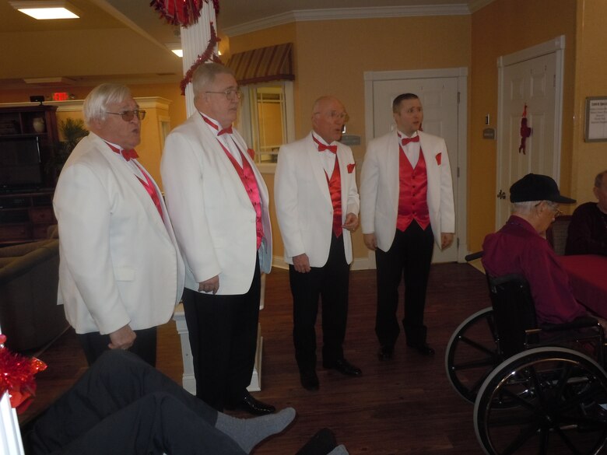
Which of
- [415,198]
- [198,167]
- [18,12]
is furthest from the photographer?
[18,12]

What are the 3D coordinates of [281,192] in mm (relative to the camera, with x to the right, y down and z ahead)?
(-115, -182, 2680)

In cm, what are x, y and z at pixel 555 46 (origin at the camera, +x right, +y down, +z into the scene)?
(176, -127, 362)

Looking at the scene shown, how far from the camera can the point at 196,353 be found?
7.38 ft

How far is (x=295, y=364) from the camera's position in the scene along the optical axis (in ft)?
10.4

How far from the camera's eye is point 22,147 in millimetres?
7770

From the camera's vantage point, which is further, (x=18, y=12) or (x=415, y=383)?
(x=18, y=12)

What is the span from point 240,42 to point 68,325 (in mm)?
3485

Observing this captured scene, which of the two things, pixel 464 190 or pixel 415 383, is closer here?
pixel 415 383

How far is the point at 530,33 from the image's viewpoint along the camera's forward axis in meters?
4.02

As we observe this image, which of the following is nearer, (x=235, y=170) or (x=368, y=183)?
(x=235, y=170)

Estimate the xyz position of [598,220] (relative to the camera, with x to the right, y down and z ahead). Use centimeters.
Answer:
(171, -4, 299)

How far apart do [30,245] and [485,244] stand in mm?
3353

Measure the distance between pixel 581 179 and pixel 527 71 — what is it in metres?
1.06

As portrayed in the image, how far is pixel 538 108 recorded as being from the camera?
157 inches

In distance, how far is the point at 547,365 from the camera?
3.22 m

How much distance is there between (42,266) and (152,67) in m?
5.75

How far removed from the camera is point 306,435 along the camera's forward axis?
2420 mm

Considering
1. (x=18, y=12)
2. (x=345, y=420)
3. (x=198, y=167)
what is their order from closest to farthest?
(x=198, y=167) < (x=345, y=420) < (x=18, y=12)

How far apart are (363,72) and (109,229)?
13.0 feet

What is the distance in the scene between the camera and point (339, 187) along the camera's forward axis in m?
2.79

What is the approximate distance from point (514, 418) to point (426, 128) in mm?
3612

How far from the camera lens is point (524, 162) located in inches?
166
